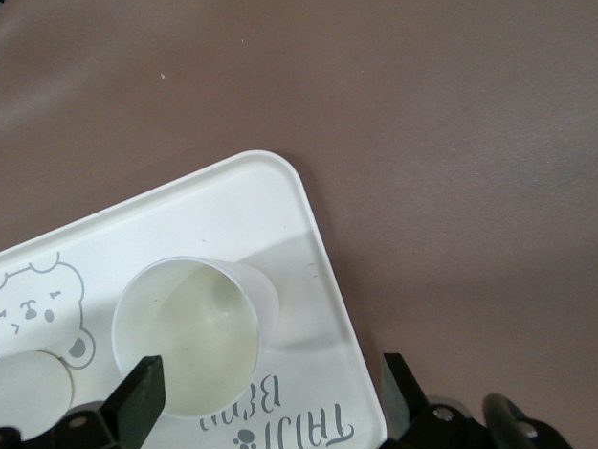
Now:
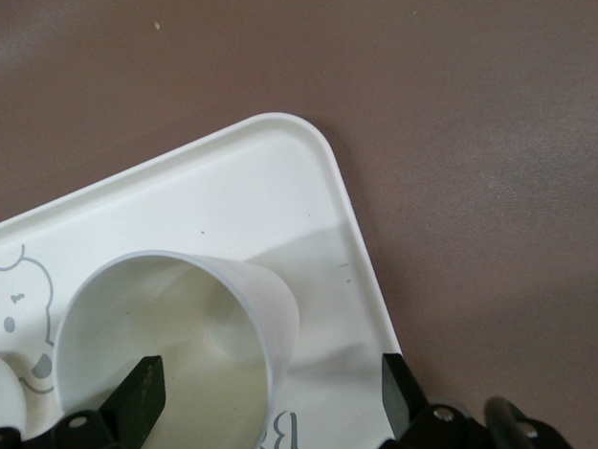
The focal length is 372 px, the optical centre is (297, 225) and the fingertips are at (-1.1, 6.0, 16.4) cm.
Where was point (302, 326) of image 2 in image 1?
[281, 311]
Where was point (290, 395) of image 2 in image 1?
[273, 363]
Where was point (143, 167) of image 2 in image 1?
[156, 190]
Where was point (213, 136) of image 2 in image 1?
[210, 168]
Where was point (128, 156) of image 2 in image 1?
[144, 180]
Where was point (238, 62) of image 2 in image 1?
[228, 108]
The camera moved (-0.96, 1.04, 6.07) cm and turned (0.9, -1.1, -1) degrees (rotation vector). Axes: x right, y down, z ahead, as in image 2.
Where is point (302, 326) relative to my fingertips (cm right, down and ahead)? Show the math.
In image 1: (281, 311)
Lens distortion: small
Without the rotation = (281, 311) rotated by (-0.9, 1.1, 1) degrees = (287, 317)
Parallax in x = 287 − 302 = -15 px
Pixels from centre = 287 − 297 = -10 px
Depth = (focal length × move right − pixels from centre × move ahead) / parallax = (372 × (-0.96) − (-10) × 6.07) / (-15) = (-357.12 − (-60.7)) / (-15) = -296.42 / (-15) = 19.8 cm
Right of the camera = (x − centre x) × depth / focal length = (302 − 297) × 19.8 / 372 = 0.3 cm
Down from the camera = (y − centre y) × depth / focal length = (326 − 225) × 19.8 / 372 = 5.4 cm
Offset = (right, down, depth) − fingertips = (0.3, 5.4, 19.8) − (-1.1, 6.0, 16.4) = (1.4, -0.6, 3.4) cm
Would closing now pinch that exact spot? no
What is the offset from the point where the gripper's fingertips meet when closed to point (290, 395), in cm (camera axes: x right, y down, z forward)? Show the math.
In image 1: (273, 363)
Lens distortion: small
Without the rotation = (273, 363) rotated by (-0.9, 1.1, 1) degrees = (278, 369)
Parallax in y = 369 − 395 = -26 px
Pixels from centre = 369 − 225 = 144 px
Depth = (focal length × move down − pixels from centre × move ahead) / parallax = (372 × 1.04 − 144 × 6.07) / (-26) = (386.88 − 874.08) / (-26) = -487.2 / (-26) = 18.7 cm
Right of the camera = (x − centre x) × depth / focal length = (290 − 297) × 18.7 / 372 = -0.4 cm
Down from the camera = (y − centre y) × depth / focal length = (395 − 225) × 18.7 / 372 = 8.5 cm
Offset = (right, down, depth) − fingertips = (-0.4, 8.5, 18.7) − (-1.1, 6.0, 16.4) = (0.7, 2.5, 2.3) cm
Would closing now pinch that exact spot? no
